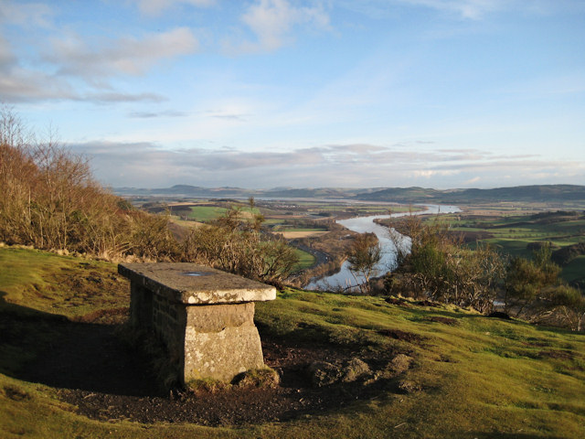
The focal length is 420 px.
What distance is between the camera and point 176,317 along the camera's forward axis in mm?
8781

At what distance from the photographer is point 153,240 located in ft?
92.7

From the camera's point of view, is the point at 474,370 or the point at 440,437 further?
the point at 474,370

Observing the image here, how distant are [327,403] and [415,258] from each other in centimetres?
2620

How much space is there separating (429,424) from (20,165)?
1476 inches

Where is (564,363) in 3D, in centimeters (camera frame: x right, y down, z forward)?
(679, 359, 1056)

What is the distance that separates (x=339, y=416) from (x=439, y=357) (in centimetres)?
436

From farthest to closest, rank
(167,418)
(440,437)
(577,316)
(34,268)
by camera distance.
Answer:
1. (577,316)
2. (34,268)
3. (167,418)
4. (440,437)

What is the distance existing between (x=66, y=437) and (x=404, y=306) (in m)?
15.6

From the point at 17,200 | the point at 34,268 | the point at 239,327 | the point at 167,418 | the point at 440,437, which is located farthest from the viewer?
the point at 17,200

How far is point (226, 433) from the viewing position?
5824mm

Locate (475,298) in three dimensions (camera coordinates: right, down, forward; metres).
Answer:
(13.23, 5.71, 30.53)

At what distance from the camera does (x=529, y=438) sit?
19.0 ft

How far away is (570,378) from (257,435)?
7663 mm

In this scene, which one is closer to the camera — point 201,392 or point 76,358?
point 201,392

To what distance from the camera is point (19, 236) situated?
23.4 m

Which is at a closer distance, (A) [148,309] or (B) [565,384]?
(B) [565,384]

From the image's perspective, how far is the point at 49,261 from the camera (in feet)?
58.6

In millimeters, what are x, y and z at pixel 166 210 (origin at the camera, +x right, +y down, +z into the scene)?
(-8802, -608, 29625)

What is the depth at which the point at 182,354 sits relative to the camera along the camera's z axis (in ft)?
26.6

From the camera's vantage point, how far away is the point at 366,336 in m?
10.9

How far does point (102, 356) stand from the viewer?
387 inches

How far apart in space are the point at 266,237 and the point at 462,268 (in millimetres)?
15284
